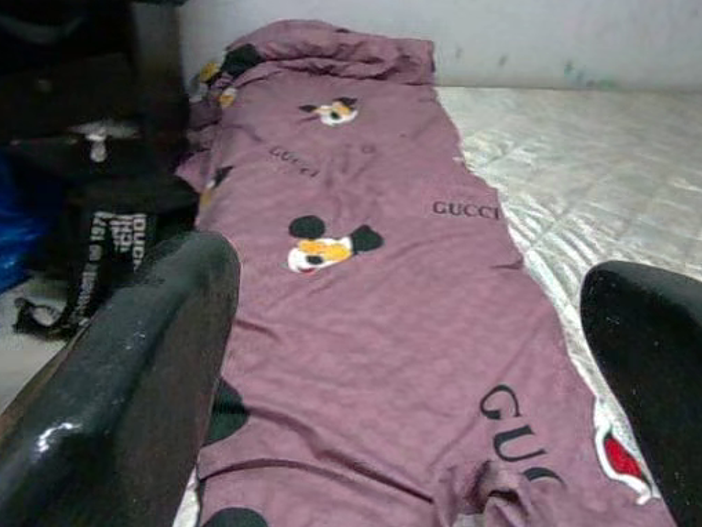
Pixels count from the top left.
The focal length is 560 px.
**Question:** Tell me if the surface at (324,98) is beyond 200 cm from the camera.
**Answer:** no

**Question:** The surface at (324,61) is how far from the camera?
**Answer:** 126.1 cm

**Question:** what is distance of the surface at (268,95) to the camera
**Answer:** 117.5 cm

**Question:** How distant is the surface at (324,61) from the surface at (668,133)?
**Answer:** 80.1 cm

